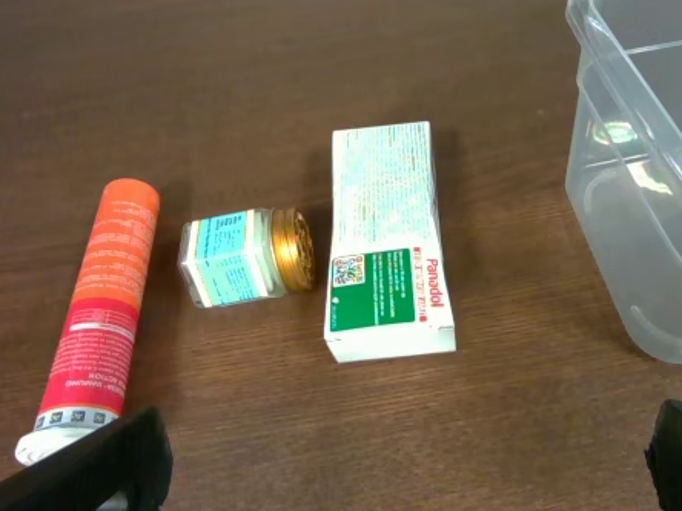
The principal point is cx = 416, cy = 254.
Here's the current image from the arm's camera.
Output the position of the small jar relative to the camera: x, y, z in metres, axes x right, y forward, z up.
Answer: (-0.071, 0.212, 0.002)
